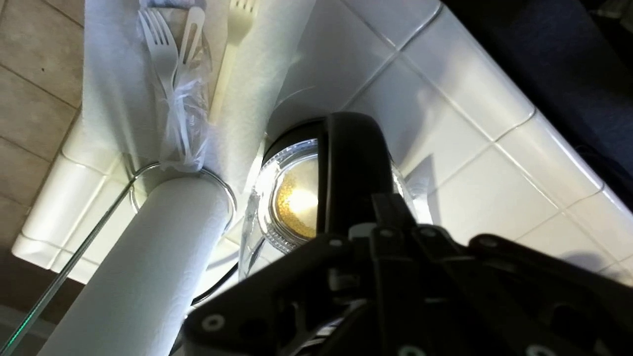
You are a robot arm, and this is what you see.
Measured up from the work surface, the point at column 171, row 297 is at fifteen centimetres.
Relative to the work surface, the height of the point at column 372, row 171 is eighteen centimetres.
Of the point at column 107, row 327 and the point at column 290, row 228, the point at column 290, row 228 is lower.
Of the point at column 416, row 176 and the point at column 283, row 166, the point at column 416, row 176 is lower.
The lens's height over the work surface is thirty-four centimetres.
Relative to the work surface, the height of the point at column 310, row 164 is five centimetres.
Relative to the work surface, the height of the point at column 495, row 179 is zero centimetres.
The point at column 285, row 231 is seven centimetres above the work surface.
